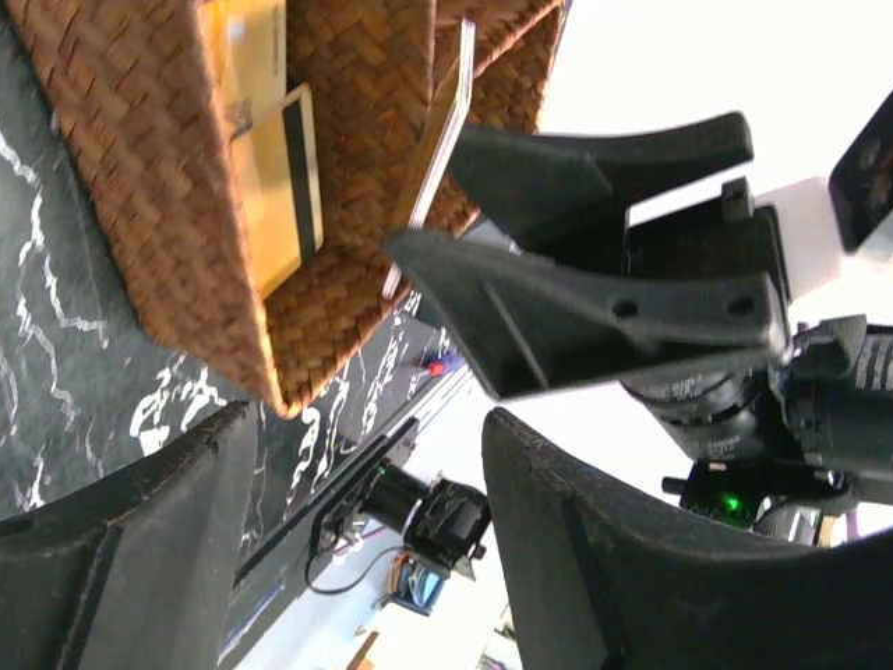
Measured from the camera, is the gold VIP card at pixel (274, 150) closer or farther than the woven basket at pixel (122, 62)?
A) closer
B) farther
B) farther
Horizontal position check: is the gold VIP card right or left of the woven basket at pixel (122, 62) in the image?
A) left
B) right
B) right
